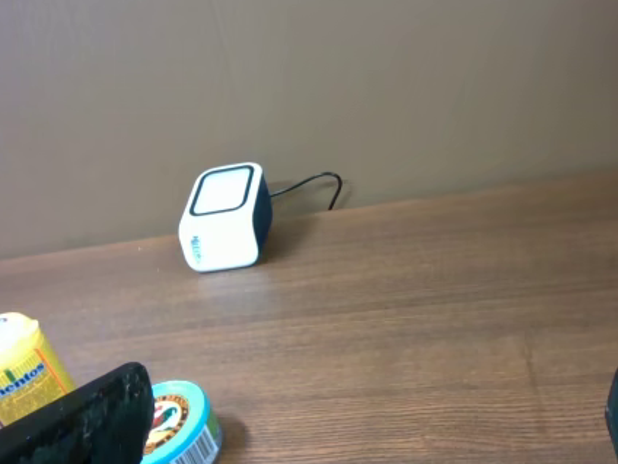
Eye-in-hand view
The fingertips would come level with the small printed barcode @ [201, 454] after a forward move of 13 cm.
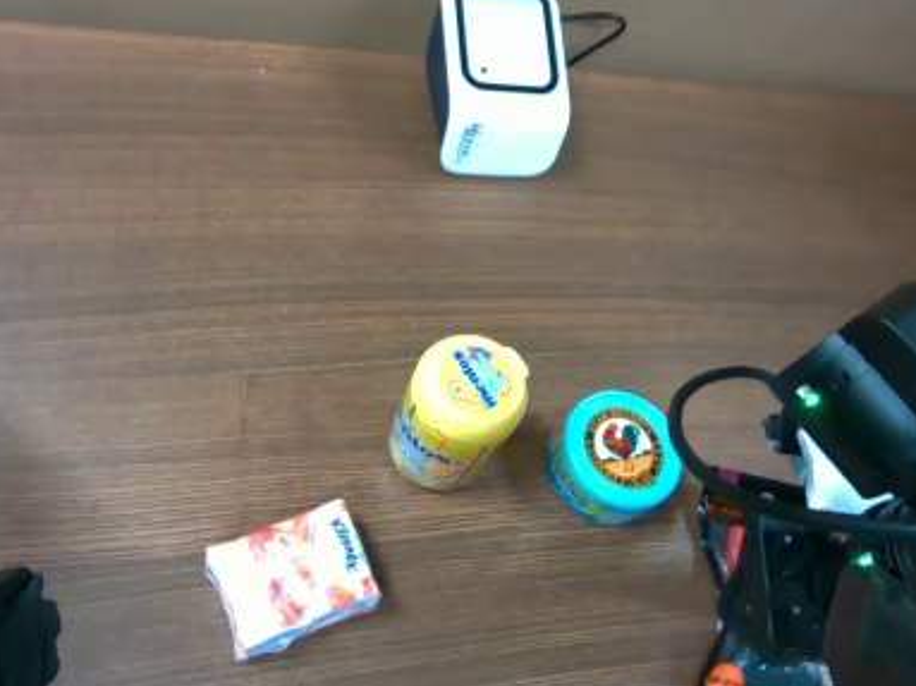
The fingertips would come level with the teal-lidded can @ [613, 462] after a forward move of 29 cm.
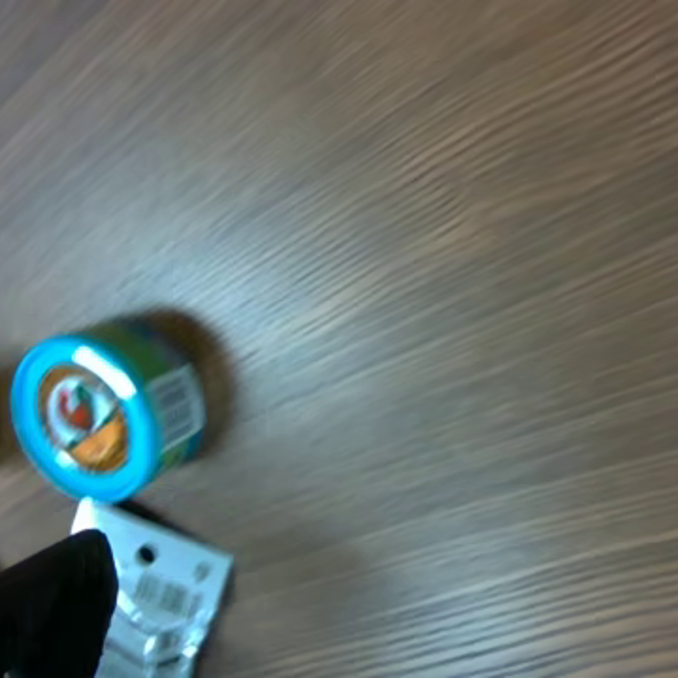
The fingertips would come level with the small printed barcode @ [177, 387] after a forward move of 15 cm.
